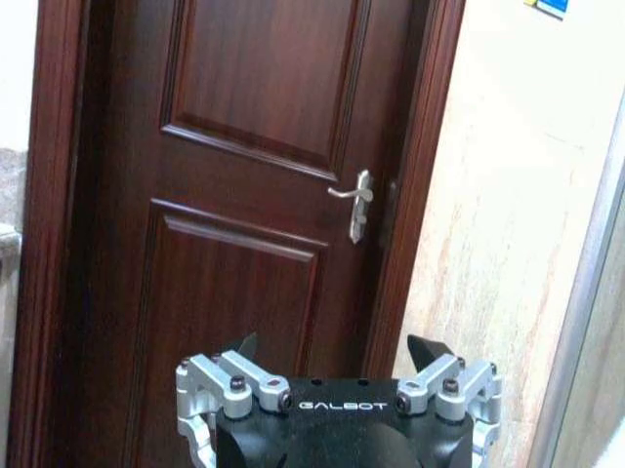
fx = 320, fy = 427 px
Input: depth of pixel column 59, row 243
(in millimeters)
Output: 655 mm.
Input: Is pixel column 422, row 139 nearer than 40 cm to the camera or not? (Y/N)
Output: N.
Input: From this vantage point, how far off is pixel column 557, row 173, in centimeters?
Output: 83.8 cm.
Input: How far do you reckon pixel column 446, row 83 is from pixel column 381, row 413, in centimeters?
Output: 73.6 cm.
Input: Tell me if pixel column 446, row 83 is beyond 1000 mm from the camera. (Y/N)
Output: N.
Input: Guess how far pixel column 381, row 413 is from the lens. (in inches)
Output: 5.3 in.
